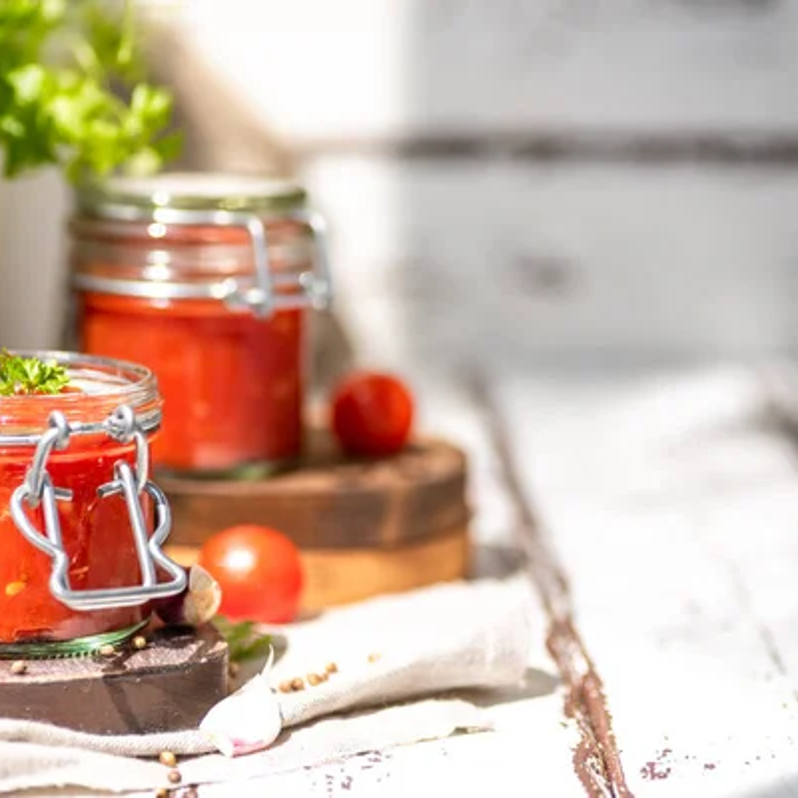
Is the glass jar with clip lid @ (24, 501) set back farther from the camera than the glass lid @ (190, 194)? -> no
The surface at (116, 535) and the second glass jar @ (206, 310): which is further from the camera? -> the second glass jar @ (206, 310)
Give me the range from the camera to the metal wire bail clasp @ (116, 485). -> about 74.8 centimetres
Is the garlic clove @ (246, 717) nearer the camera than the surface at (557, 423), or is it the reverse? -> the garlic clove @ (246, 717)
